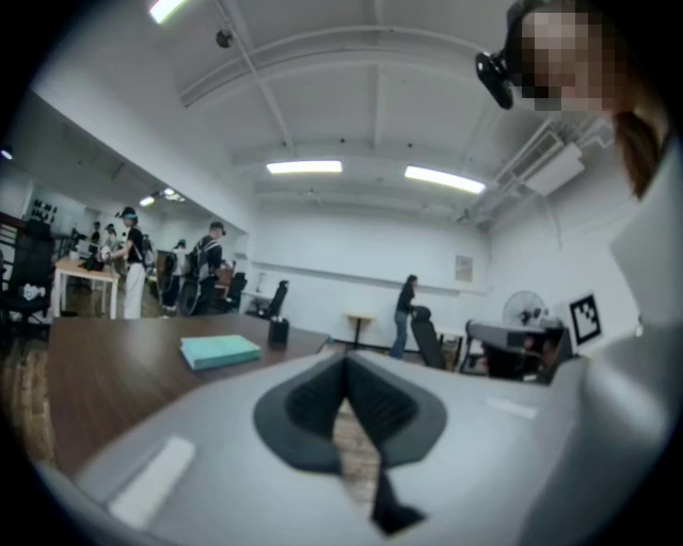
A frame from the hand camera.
**Let me know the depth of the spot seen at (280, 333).**
From the viewpoint of this photo, the spot seen at (280, 333) is 0.74 m away.

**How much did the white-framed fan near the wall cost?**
Can't tell from the photo.

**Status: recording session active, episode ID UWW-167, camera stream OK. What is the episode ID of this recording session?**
UWW-167

**Depth of pixel (398, 230) minus depth of pixel (423, 150)?**
The depth gap between pixel (423, 150) and the farther pixel (398, 230) is 1.32 m.

**If I'm looking through this camera, how far away is pixel (271, 131)?**
The depth at pixel (271, 131) is 2.07 m.

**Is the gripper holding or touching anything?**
No, it doesn't appear to be holding or touching any object.

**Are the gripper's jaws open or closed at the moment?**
The gripper looks closed, with its dark fingertips meeting at the far end.

